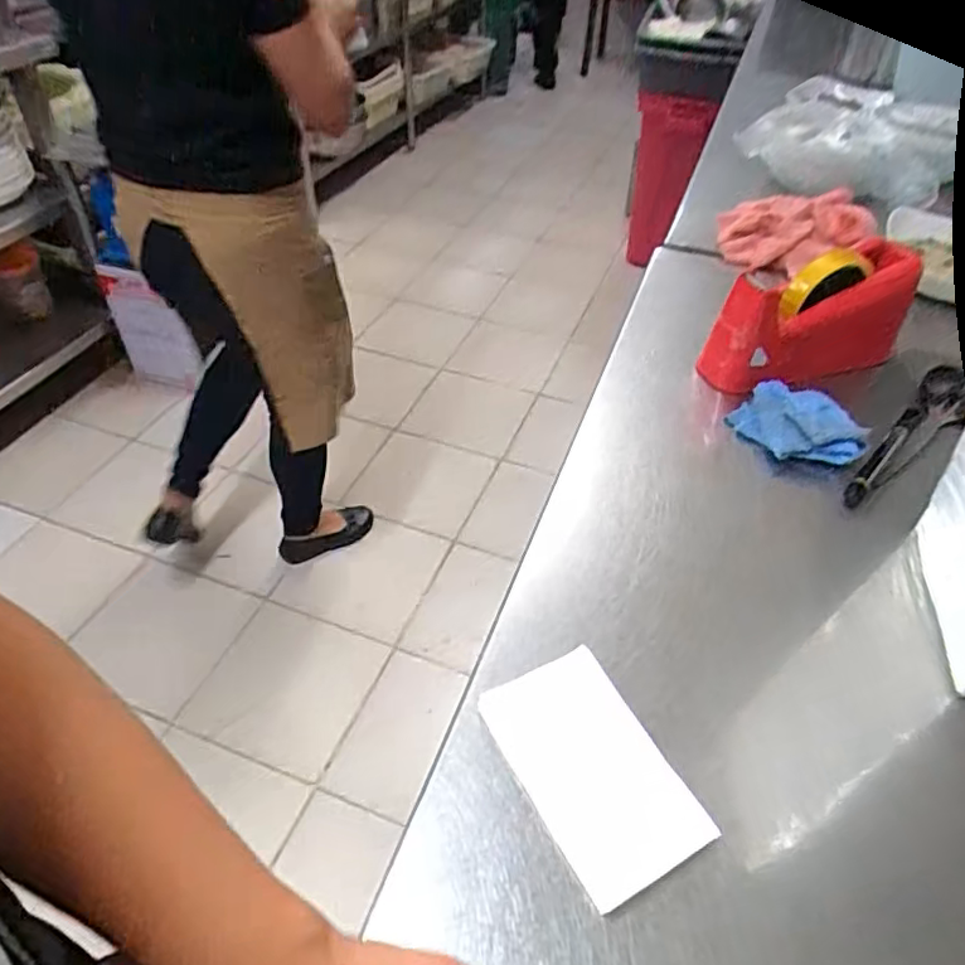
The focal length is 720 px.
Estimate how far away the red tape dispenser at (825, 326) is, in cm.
66.9
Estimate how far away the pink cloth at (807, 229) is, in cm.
85.4
